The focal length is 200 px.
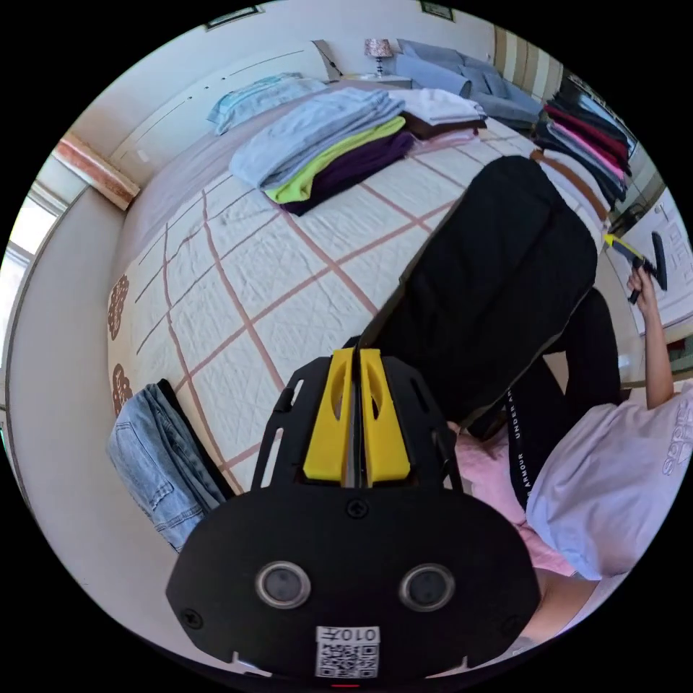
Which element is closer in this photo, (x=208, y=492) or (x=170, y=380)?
(x=208, y=492)

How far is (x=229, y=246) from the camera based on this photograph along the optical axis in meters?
0.49

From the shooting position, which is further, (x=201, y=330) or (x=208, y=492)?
(x=201, y=330)

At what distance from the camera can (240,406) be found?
40.9cm

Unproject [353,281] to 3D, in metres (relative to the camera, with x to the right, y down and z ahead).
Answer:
(0.004, -0.152, 0.420)

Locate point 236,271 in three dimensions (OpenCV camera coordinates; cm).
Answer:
(-31.0, -21.8, 47.1)

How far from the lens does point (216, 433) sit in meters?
0.41

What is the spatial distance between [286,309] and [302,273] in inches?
3.68

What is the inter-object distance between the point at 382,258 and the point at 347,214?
0.17 meters

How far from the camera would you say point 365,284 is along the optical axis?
0.41 m

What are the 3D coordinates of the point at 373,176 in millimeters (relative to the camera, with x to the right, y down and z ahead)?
(67, -533, 474)

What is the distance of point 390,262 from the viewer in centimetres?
41.6

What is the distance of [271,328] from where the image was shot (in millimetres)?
431

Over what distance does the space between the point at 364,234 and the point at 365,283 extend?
0.14 m

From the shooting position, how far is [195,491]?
1.014 feet

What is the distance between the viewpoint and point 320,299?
424 millimetres

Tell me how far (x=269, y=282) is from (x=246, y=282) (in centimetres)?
7.2

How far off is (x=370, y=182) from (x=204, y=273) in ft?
1.85

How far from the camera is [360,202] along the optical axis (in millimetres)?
459

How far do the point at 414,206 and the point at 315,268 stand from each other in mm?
312
